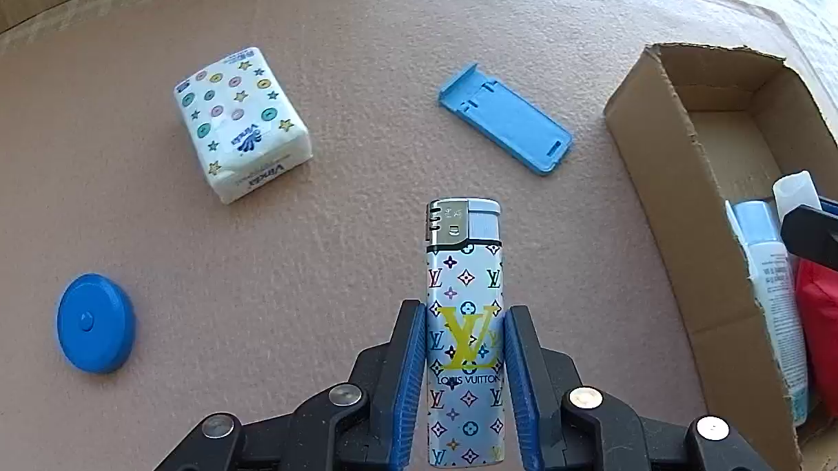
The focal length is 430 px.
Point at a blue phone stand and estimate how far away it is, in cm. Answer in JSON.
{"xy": [504, 127], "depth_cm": 23.5}
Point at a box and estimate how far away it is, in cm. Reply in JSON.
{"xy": [663, 147], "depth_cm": 20.6}
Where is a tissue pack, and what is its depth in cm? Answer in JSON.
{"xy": [242, 123], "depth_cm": 18.0}
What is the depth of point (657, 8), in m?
0.338
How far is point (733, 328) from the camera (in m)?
0.168
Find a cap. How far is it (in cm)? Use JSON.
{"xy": [797, 192], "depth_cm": 12.7}
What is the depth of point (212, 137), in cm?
17.4
